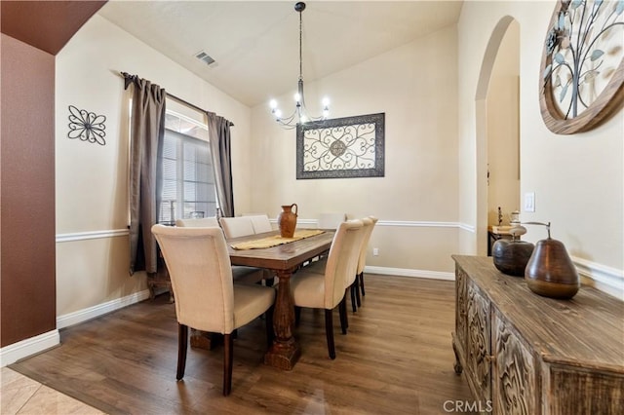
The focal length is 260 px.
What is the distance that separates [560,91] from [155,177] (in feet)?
11.1

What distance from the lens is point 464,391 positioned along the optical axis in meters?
1.49

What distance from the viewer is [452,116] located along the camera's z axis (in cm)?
359

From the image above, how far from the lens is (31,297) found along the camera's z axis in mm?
1880

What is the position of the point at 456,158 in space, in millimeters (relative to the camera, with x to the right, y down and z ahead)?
(1999, -680, 3580)

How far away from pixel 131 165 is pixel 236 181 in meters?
1.88

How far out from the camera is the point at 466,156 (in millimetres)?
3195

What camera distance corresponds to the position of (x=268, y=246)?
2.03m

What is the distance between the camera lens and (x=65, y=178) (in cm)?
230

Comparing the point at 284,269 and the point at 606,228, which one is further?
the point at 284,269

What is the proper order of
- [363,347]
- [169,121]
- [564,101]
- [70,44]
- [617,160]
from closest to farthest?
[617,160] < [564,101] < [363,347] < [70,44] < [169,121]

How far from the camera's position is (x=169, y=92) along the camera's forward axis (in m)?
3.23

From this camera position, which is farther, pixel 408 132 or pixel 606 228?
pixel 408 132

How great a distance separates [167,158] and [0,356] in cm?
226

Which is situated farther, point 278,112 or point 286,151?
point 286,151

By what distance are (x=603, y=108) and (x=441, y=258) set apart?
302 centimetres

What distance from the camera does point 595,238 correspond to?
1.05m

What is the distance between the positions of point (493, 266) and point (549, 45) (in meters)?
1.19

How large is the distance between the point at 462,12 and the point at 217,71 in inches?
128

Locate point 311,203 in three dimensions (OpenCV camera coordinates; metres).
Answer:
(-0.01, -0.07, 4.37)

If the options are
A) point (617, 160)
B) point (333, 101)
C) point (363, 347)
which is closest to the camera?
point (617, 160)

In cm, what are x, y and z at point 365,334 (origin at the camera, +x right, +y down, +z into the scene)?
(44, 106, 216)

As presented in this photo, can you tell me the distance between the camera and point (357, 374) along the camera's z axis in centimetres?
164
